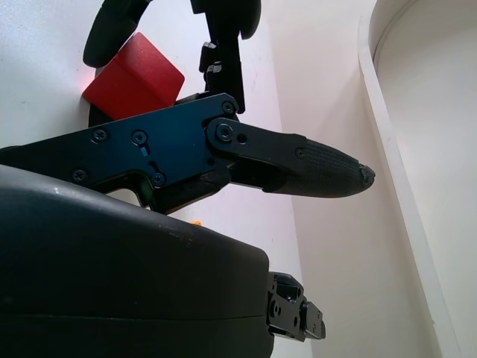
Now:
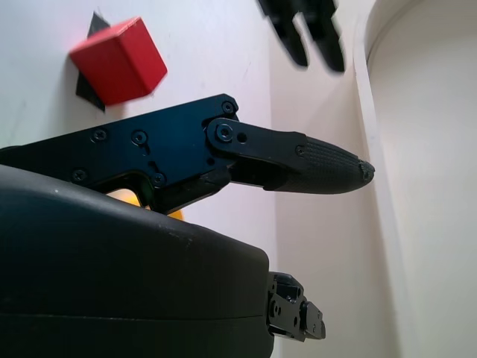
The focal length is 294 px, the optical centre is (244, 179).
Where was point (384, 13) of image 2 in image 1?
[387, 12]
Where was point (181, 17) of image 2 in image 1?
[186, 35]
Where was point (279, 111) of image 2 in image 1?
[288, 119]
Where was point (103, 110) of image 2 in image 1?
hidden
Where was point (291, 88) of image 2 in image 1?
[298, 95]
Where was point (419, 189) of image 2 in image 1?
[442, 188]
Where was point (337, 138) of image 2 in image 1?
[350, 142]
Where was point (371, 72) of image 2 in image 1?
[378, 73]
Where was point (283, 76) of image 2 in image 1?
[289, 84]
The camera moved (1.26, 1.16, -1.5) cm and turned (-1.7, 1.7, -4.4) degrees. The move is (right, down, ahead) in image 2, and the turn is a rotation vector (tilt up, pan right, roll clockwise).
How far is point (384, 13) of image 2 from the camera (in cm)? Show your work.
In image 1: (387, 12)
Lens distortion: small
Corrected for the turn = (387, 12) rotated by (1.7, -1.7, 4.4) degrees = (391, 14)
Disparity in x = 391 − 384 = 7 px, too small to triangulate
Depth by eye ≈ 85.7 cm
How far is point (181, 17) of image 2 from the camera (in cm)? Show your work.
In image 1: (186, 35)
Lens distortion: small
Corrected for the turn = (186, 35) rotated by (1.7, -1.7, 4.4) degrees = (188, 19)
Disparity in x = 188 − 181 = 7 px, too small to triangulate
Depth by eye ≈ 39.3 cm
